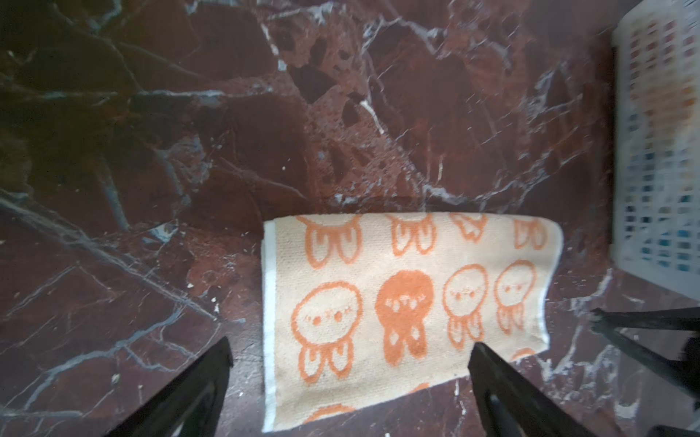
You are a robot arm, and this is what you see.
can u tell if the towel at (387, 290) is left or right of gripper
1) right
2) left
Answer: 1
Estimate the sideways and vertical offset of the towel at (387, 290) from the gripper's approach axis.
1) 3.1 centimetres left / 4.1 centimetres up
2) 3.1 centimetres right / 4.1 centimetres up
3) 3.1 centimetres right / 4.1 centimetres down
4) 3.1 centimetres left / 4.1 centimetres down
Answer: 3
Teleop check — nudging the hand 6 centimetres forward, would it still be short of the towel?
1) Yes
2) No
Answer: 1
